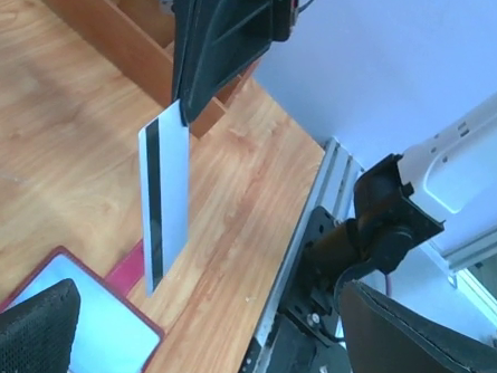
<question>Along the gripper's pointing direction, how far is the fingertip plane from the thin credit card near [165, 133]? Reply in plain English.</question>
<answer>Counting only the direction the gripper points, the thin credit card near [165, 133] is ahead of the jaw tips by 8.5 centimetres.</answer>
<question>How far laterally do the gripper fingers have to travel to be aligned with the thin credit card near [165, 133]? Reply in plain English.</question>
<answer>In the left-right direction, the thin credit card near [165, 133] is displaced from the claw by 2.1 centimetres to the left.</answer>
